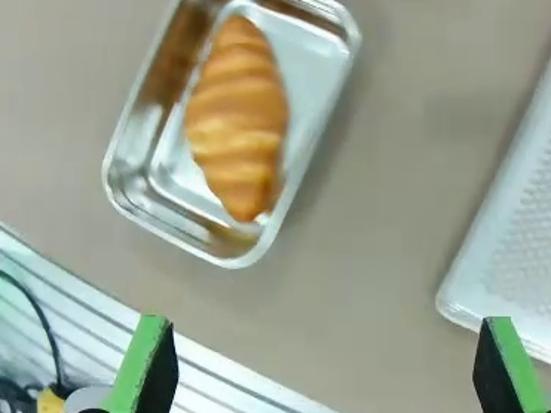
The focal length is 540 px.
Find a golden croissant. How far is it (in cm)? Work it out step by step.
Pixel: (236, 110)
Opposite edges: (222, 205), (251, 23)
Apparent size = √((251 − 222)² + (205 − 23)²) = 184 px
Real size ≈ 12.9 cm
Depth = focal length × real size / apparent size = 540 × 12.9 / 184 = 37.9 cm
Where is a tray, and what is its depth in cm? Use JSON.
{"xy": [155, 183], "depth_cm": 39.5}
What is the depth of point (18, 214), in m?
0.425
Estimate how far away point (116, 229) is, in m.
0.413
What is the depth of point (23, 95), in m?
0.419
